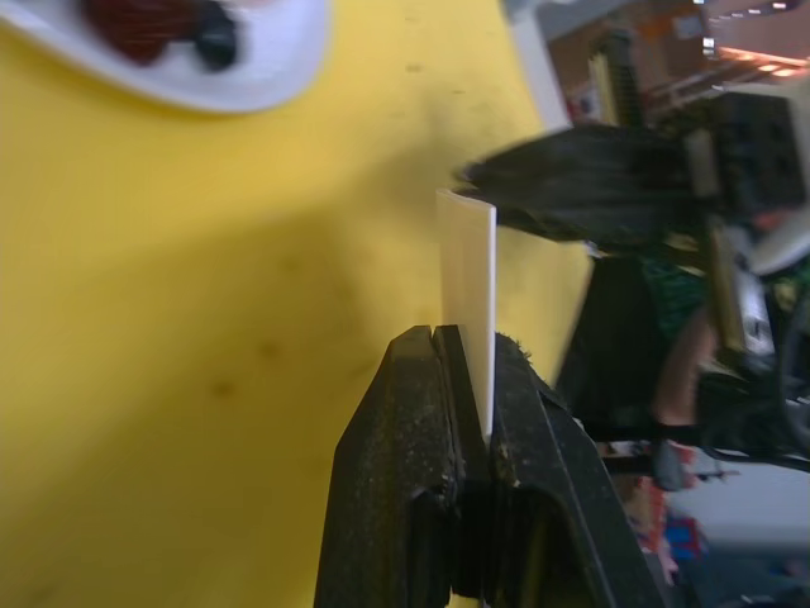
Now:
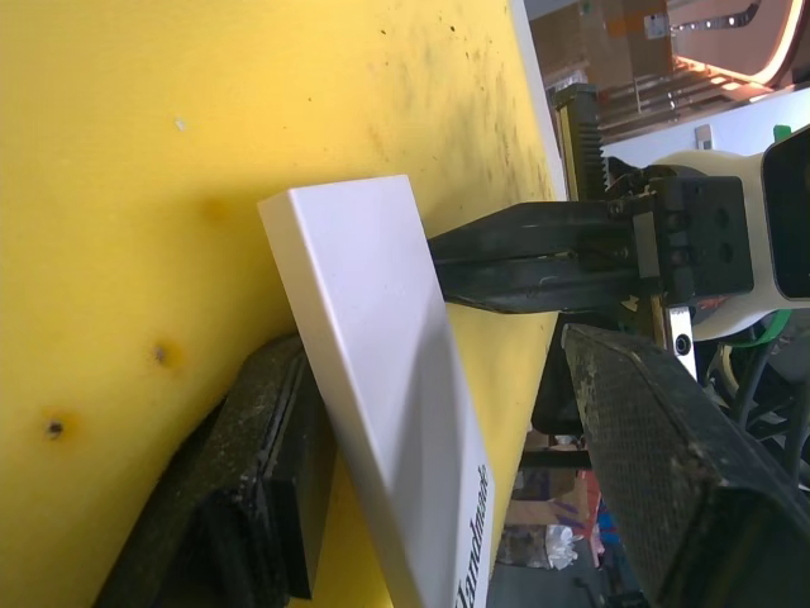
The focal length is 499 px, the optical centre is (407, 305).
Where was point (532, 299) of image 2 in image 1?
moved
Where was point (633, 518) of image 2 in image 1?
on the gripper
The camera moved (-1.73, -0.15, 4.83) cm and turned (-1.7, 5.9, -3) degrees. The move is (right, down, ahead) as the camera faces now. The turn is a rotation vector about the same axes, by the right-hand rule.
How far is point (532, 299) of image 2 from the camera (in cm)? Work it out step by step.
Match in image 1: it moved, so can't triangulate
Estimated depth: about 13.3 cm
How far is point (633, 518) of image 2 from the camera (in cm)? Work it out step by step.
Match in image 1: it moves with the camera, so can't triangulate
Estimated depth: about 6.9 cm
